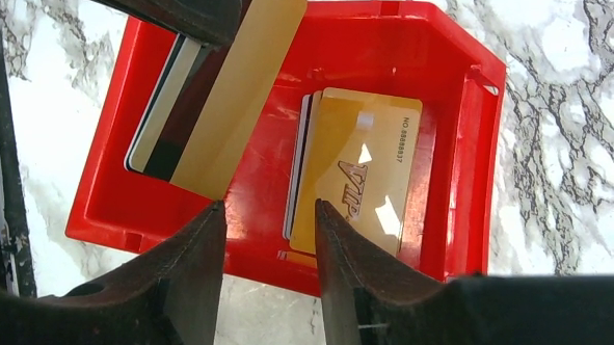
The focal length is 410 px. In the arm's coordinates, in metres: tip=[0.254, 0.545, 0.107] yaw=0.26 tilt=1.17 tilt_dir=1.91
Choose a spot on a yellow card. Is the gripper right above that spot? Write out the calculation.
Yellow card: at (358, 159)
Where the gripper would land: (301, 232)
Offset right in the image ≈ 0.033 m
Offset up in the image ≈ 0.037 m
Image right, in the arm's axes = (cos(yaw), sin(yaw)) = (cos(0.26), sin(0.26)) = (0.966, 0.257)
Image up, in the arm's axes = (-sin(yaw), cos(yaw)) = (-0.257, 0.966)
Move = offset right * image right + offset up * image up = 0.033 * (0.966, 0.257) + 0.037 * (-0.257, 0.966) = (0.022, 0.044) m
Goal = tip + move = (0.254, 0.545) + (0.022, 0.044) = (0.276, 0.589) m
Length of the move = sqrt(0.022^2 + 0.044^2) = 0.049 m
Lined up (within 0.02 m)? 0.049 >= 0.02, so no
